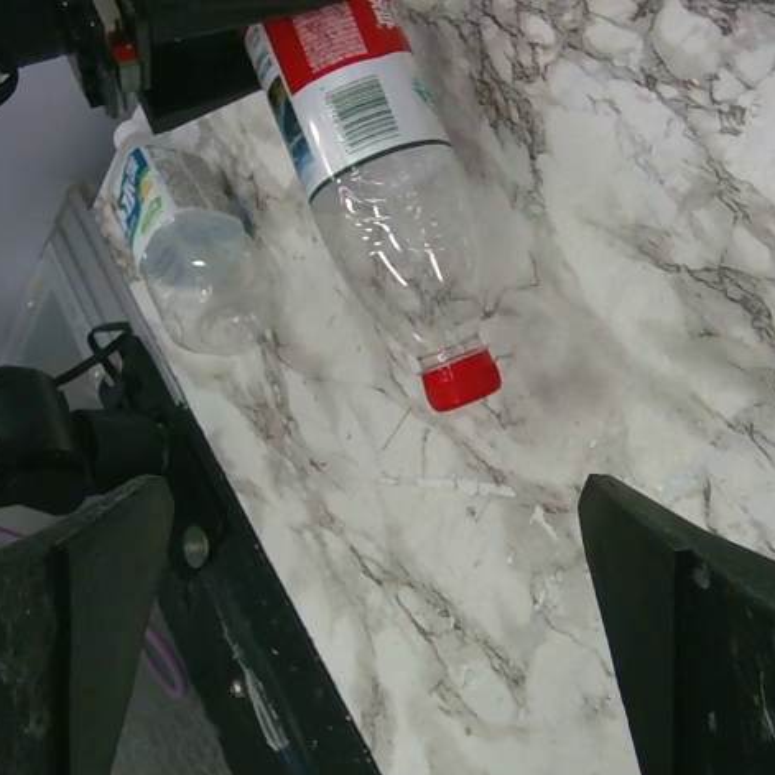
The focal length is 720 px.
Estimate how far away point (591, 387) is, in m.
0.318
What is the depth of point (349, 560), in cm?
41.4
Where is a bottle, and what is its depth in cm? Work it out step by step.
Position in the image: (366, 140)
Opposite edges: (319, 231), (461, 174)
Size in the image = √((461 - 319)² + (231 - 174)²) = 153 px
Real size ≈ 6.0 cm
Distance = focal length · real size / size in the image = 720 · 6.0 / 153 = 28.2 cm
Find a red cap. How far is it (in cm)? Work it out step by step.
Position in the image: (458, 382)
Opposite edges: (426, 395), (498, 366)
Size in the image = √((498 - 426)² + (395 - 366)²) = 78 px
Real size ≈ 3.1 cm
Distance = focal length · real size / size in the image = 720 · 3.1 / 78 = 28.6 cm
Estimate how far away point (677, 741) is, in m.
0.098
